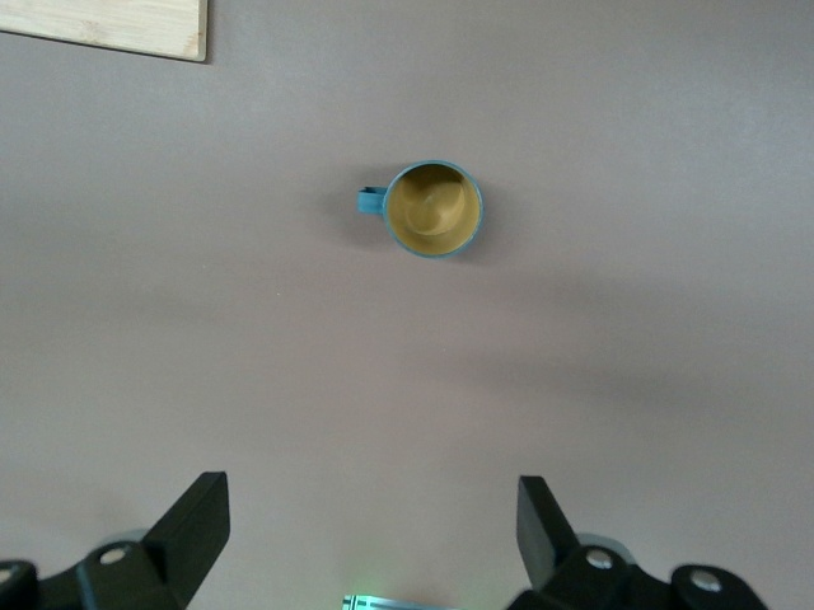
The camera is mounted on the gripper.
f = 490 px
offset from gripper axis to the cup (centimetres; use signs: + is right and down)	[3, -12]
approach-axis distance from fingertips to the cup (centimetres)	36
